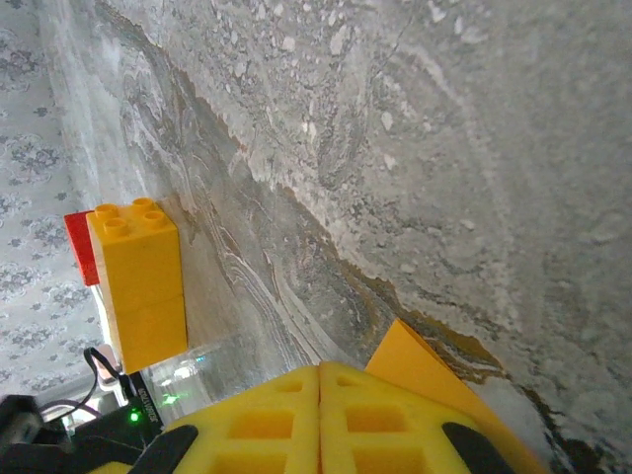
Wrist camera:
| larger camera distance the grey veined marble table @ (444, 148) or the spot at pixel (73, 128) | the spot at pixel (73, 128) |
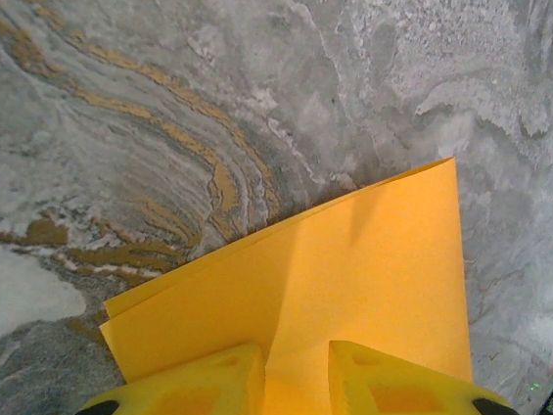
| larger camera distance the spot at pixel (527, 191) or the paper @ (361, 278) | the spot at pixel (527, 191) |
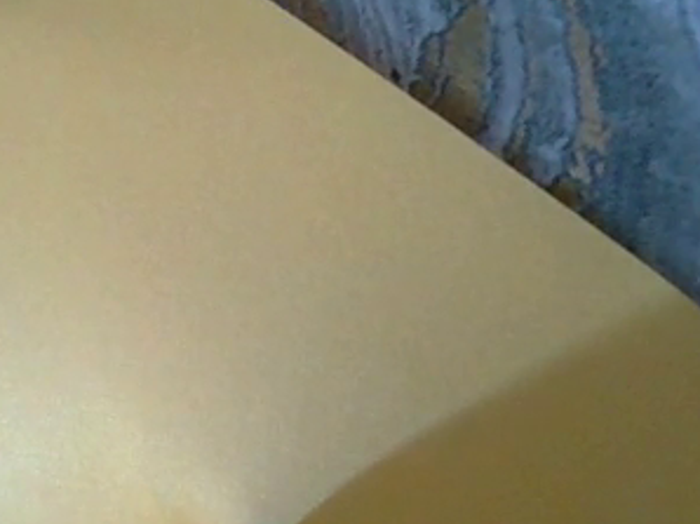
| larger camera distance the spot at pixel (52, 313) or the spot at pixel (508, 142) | the spot at pixel (52, 313) |
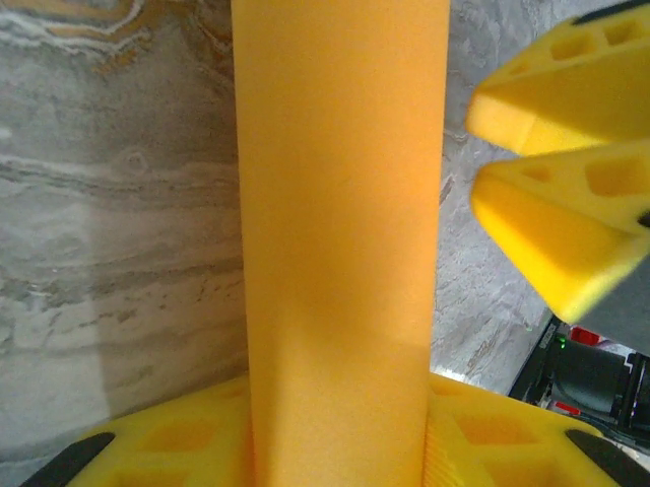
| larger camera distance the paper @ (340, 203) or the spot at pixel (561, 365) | the spot at pixel (561, 365) |
